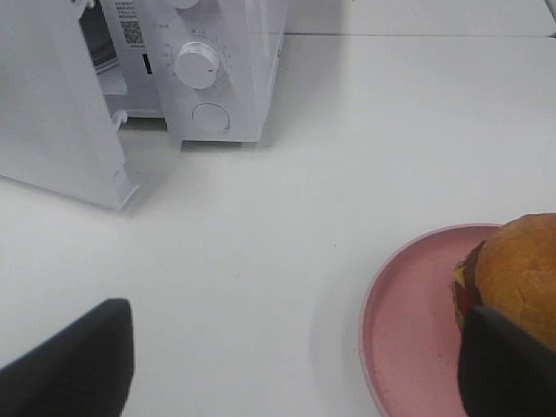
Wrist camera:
1. Distance between the point at x=445, y=345 and the pink plate at pixel x=407, y=328 please
Measure in millimeters. Leave out the unit.
28
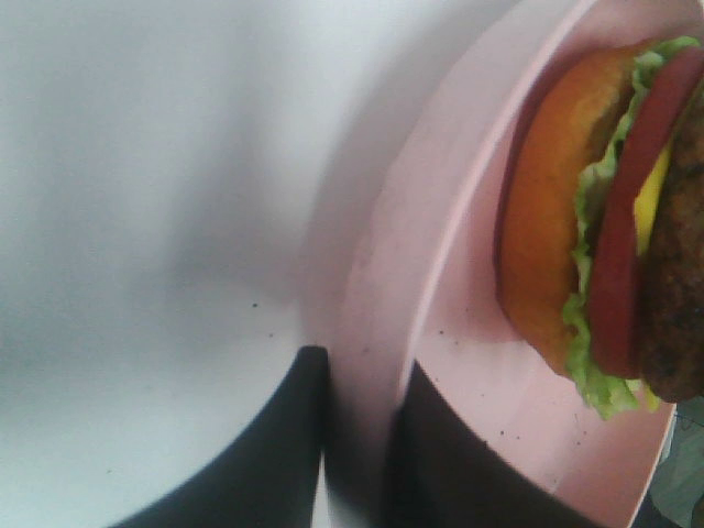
2. Distance between the burger at pixel x=605, y=220 and the point at x=152, y=130 please
Measure in millimeters. Leave out the unit.
100
